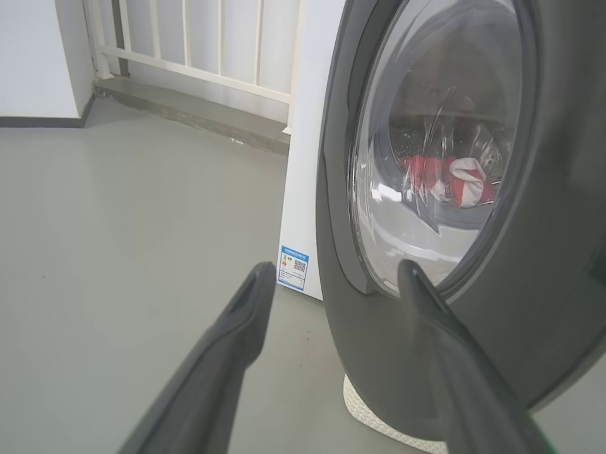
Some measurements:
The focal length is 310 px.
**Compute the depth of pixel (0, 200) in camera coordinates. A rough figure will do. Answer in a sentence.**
The range from the camera to pixel (0, 200) is 0.94 m.

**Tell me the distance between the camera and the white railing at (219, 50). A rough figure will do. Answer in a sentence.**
The camera is separated from the white railing at (219, 50) by 1.43 m.

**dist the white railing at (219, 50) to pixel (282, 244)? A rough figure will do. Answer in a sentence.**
A straight line from the white railing at (219, 50) to pixel (282, 244) would be 1.16 m long.

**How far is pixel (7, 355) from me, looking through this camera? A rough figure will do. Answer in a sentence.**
Measured from the camera, pixel (7, 355) is 0.55 m away.

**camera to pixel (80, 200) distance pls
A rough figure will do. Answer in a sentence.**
Pixel (80, 200) sits 0.99 m from the camera.

